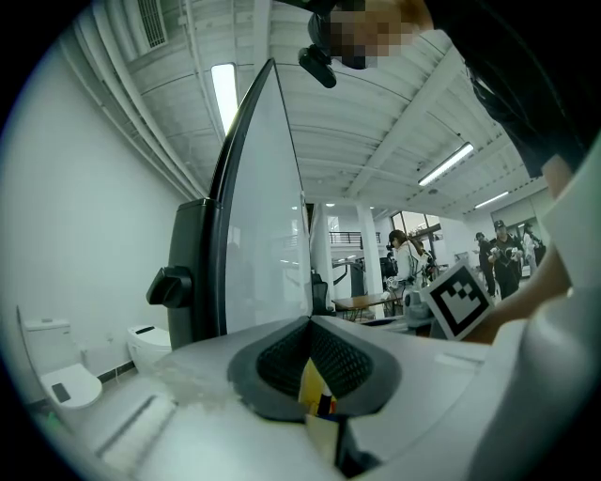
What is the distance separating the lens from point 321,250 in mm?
3034

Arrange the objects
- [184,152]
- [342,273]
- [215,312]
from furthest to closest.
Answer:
[342,273]
[184,152]
[215,312]

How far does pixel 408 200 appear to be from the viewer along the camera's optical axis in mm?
3232

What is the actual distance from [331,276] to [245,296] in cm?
265.7

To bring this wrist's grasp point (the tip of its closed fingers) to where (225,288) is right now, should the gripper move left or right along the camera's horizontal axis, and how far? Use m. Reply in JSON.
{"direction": "left", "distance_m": 0.071}

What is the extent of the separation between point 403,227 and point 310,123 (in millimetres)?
3998

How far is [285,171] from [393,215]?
185.41 inches

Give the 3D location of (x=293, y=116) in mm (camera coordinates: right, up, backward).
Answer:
(-128, 1556, -1388)

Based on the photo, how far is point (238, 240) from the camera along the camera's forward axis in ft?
0.443

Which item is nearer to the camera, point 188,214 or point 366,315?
point 188,214

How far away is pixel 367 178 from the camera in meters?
2.304

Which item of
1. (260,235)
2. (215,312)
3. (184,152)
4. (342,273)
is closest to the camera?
(215,312)

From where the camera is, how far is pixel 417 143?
1594 mm

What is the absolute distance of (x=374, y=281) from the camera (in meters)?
2.530

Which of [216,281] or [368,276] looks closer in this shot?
[216,281]

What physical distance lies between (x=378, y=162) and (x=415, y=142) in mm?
705

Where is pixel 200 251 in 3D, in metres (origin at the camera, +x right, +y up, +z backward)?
(-0.066, -0.005, -0.078)

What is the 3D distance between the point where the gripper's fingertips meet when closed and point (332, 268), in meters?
2.889

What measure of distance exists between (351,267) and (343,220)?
1638mm

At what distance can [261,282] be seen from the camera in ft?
0.623

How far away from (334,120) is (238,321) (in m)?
2.159

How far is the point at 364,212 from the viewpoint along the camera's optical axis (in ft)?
9.710

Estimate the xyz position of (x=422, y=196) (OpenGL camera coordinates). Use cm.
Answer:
(309.0, 121.4, -298.1)

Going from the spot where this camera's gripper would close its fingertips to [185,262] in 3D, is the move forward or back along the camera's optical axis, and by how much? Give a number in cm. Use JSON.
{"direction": "back", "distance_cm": 3.3}

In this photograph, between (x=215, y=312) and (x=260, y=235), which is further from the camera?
(x=260, y=235)

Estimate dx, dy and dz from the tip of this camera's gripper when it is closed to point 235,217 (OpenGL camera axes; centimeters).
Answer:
(-7.5, 7.8, -1.9)

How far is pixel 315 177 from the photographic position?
2.535 metres
